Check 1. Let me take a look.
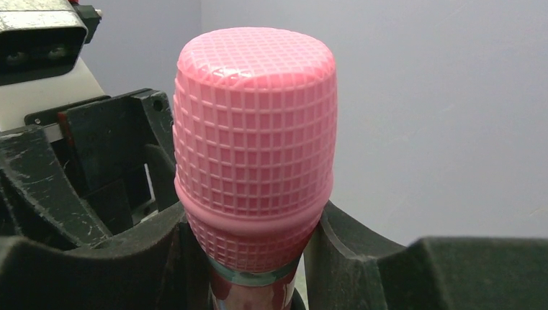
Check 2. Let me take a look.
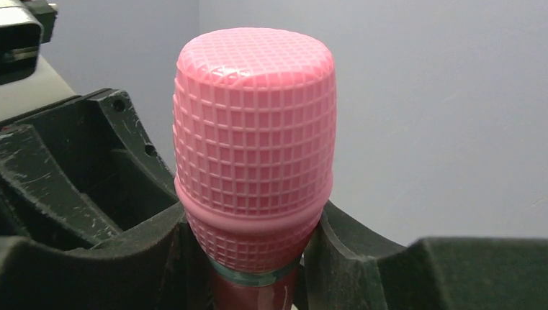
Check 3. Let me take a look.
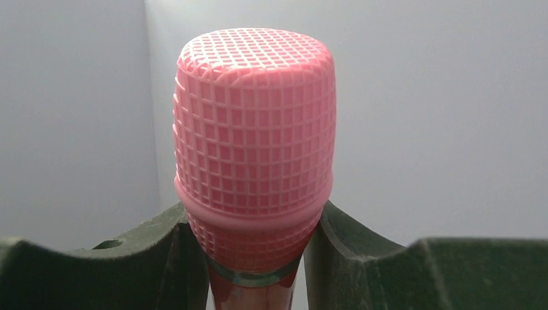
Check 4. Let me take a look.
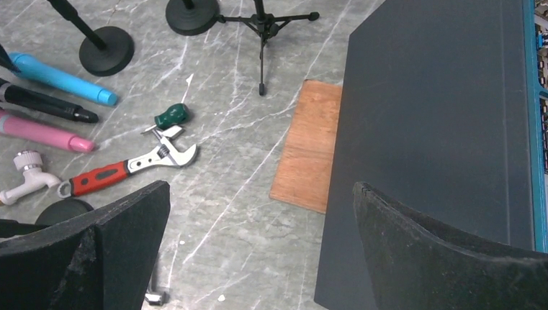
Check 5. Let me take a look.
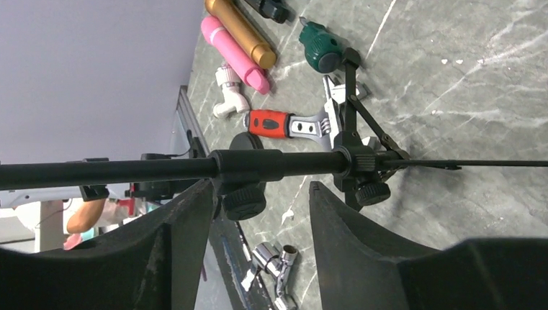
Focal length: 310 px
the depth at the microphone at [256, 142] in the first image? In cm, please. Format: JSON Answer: {"estimate_cm": 6.4}
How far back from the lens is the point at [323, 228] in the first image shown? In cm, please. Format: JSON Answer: {"estimate_cm": 8.9}
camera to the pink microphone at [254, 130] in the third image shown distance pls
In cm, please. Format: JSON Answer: {"estimate_cm": 6.3}
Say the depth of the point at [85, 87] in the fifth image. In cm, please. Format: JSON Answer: {"estimate_cm": 72.3}
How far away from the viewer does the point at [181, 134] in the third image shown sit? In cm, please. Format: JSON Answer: {"estimate_cm": 7.1}
